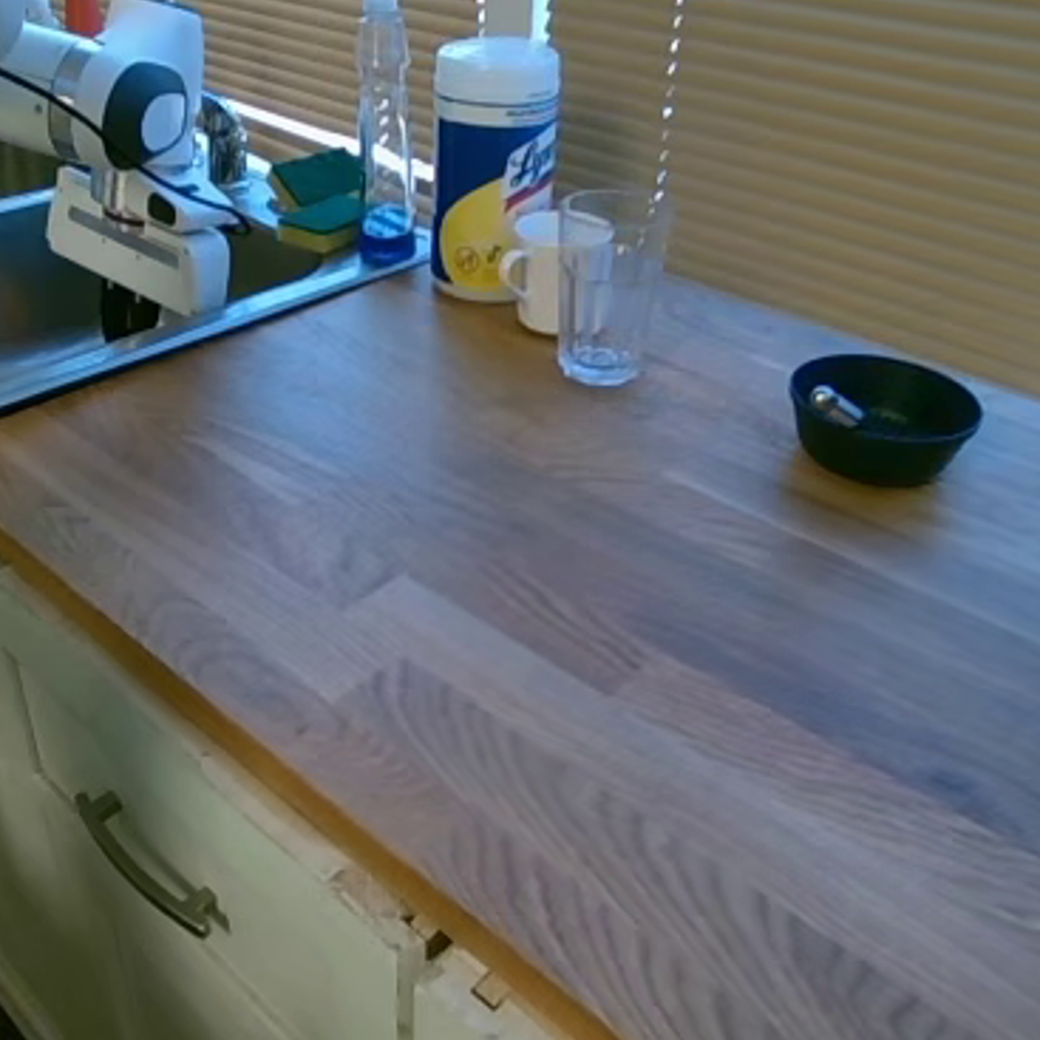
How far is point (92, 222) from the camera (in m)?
1.028
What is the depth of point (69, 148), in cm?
86.2
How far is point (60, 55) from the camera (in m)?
0.841
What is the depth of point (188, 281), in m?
0.970
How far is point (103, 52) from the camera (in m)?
0.844
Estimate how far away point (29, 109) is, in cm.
84.7
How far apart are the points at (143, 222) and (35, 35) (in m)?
0.182
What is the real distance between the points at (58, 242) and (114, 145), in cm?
23.8
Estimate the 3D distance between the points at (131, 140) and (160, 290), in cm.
17.2
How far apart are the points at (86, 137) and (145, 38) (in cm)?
9.7
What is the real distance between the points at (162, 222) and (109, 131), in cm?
11.9
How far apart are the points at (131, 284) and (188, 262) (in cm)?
8.8
